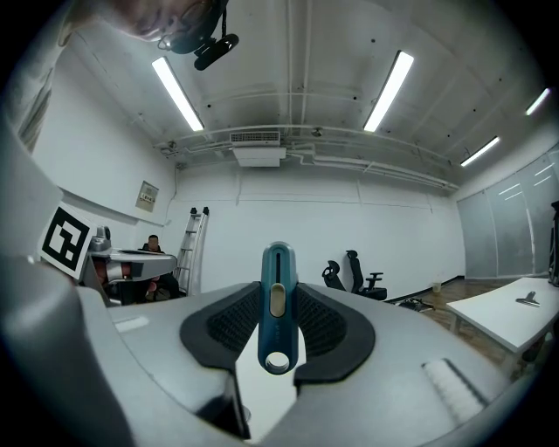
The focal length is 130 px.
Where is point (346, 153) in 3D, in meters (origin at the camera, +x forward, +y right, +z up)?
(9.253, 5.389, 5.726)

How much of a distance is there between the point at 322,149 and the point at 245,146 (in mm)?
5725

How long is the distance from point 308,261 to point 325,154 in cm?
791.1

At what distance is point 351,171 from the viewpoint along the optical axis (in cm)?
995.8

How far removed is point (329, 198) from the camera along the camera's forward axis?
9.440 m

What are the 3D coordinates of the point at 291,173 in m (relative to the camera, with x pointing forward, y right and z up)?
(10.123, 1.010, 4.089)

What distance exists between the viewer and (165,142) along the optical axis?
682.5 centimetres

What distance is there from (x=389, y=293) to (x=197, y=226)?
15.077 metres

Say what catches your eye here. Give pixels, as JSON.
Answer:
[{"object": "teal utility knife", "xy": [278, 306]}]

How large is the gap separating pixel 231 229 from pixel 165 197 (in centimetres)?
691.5

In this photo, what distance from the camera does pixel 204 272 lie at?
332.69 inches

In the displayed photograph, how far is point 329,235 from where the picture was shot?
8788mm

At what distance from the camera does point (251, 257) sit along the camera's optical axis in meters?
8.663

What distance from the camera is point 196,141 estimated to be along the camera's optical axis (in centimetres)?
840.0

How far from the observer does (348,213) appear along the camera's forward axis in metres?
9.095
